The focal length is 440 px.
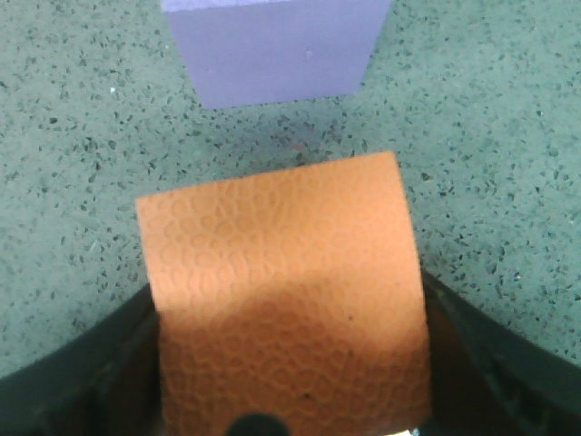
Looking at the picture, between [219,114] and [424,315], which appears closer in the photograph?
[424,315]

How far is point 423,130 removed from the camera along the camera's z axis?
0.17 m

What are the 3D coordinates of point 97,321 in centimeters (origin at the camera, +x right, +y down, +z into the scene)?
(-6.6, 4.2, 15.4)

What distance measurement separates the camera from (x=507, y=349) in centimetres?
7.7

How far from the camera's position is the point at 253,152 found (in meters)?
0.17

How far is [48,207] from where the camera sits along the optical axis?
162 millimetres

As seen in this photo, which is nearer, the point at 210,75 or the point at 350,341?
the point at 350,341

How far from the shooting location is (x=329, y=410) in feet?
0.30

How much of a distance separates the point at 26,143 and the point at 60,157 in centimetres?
1.4

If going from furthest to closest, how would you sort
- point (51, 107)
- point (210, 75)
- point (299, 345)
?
point (51, 107) → point (210, 75) → point (299, 345)

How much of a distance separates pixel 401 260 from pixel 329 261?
0.02 metres

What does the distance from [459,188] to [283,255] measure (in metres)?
0.10

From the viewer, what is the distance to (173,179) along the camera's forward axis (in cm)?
16.5

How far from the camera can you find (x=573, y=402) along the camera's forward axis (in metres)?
0.06

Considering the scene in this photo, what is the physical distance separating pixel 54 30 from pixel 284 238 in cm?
14.6

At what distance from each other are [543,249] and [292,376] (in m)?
0.12

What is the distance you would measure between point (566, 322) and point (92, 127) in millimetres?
185

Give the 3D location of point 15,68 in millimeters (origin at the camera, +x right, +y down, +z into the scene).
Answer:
(-107, -50, 175)

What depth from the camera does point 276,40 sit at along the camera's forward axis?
13.0 cm

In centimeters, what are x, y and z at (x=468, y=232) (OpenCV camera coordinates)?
(6.4, 1.2, 16.2)

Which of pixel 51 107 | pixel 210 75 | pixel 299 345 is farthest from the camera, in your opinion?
pixel 51 107

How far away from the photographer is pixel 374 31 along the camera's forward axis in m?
0.13

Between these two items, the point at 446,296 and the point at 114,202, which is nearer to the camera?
the point at 446,296
